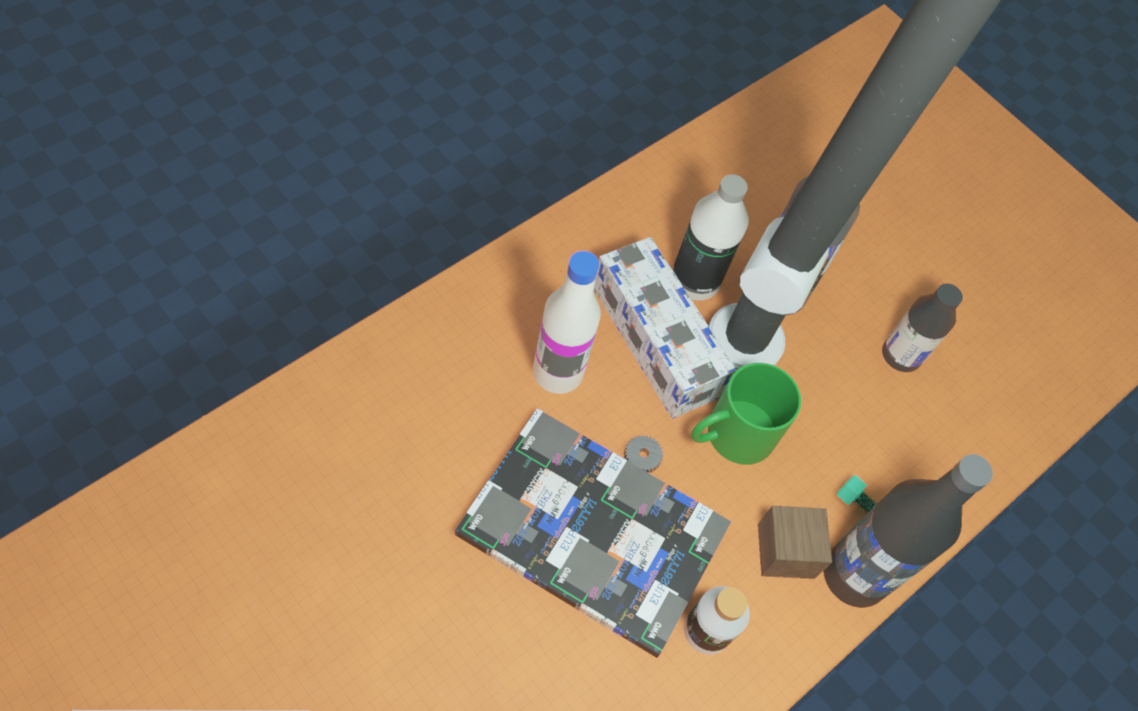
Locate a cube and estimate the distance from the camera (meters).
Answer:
(794, 542), 1.176 meters

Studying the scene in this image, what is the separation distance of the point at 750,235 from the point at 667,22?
1.21 metres

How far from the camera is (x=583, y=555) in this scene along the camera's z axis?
3.893 ft

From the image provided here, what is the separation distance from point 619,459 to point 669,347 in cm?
13.9

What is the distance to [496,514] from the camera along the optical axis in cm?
119.7

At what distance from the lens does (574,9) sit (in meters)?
2.47

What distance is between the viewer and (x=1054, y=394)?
1375 mm

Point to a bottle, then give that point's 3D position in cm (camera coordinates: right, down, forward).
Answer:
[922, 329], at (40.6, -3.0, 128.2)

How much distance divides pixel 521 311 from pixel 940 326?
1.594 feet

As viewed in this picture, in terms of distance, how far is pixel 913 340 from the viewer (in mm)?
1306

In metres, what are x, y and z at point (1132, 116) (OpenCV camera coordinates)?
(1.275, -0.540, 2.524)

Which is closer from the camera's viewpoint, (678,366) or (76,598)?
(76,598)

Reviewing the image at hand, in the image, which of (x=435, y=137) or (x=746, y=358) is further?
(x=435, y=137)

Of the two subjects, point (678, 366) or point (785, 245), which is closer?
point (785, 245)

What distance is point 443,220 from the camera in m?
2.17

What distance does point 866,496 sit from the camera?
49.27 inches

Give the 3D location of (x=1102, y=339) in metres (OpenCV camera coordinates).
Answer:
(0.682, -0.021, 1.424)

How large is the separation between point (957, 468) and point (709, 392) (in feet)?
1.17

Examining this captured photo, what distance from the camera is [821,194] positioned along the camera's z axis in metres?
1.04
